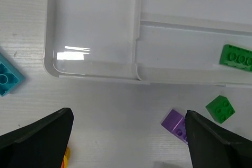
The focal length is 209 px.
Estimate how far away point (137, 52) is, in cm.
30.2
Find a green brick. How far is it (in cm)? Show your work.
Position in the image: (240, 59)
Edges: (237, 69), (243, 48)
Size in pixels = √((243 − 237)² + (69 − 48)²) = 22 px
Physical size ≈ 3.4 cm
Depth = focal length × physical size ÷ size in pixels = 209 × 3.4 ÷ 22 = 32.3 cm
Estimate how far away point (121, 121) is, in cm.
31.7
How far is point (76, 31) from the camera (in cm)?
28.4
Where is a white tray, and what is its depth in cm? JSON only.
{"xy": [93, 25], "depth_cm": 28.7}
